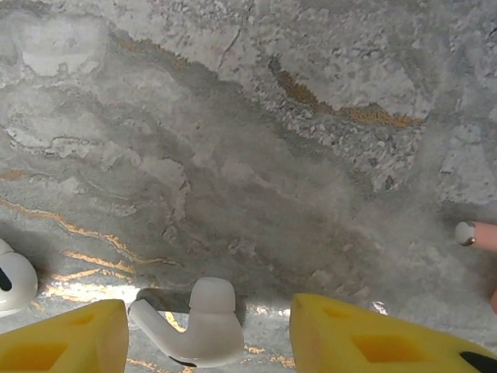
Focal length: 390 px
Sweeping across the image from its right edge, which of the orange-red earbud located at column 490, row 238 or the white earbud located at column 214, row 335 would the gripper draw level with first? the orange-red earbud
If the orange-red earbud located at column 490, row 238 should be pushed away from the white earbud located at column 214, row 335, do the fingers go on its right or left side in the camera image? left
